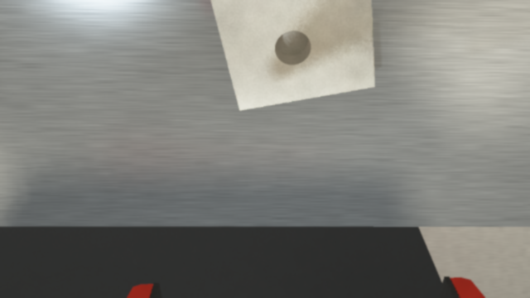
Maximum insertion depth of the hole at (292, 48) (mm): 12
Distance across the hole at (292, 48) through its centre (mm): 17
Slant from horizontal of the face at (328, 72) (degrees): 0
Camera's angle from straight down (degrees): 36
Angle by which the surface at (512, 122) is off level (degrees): 0
